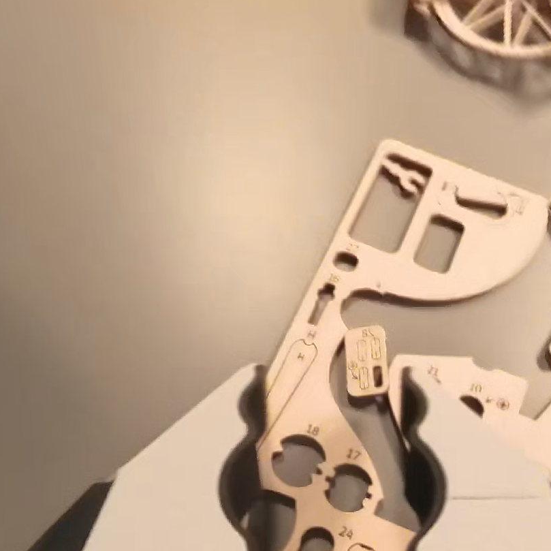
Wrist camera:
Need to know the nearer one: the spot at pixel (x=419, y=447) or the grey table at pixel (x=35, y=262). spot at pixel (x=419, y=447)
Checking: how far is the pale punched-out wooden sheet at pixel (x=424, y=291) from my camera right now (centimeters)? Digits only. 17.8
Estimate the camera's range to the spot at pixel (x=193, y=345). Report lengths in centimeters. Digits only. 17.1
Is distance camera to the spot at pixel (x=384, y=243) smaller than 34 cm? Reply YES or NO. YES
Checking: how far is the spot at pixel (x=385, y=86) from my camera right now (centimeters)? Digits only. 22.9
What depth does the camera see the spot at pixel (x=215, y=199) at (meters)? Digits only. 0.201
